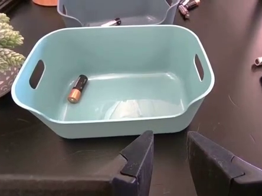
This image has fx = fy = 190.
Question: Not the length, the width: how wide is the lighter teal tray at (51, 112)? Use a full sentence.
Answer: To fit around the lighter teal tray at (51, 112), the fingers should spread 19.8 centimetres.

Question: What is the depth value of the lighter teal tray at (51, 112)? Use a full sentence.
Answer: From the viewpoint of this photo, the lighter teal tray at (51, 112) is 24.2 centimetres away.

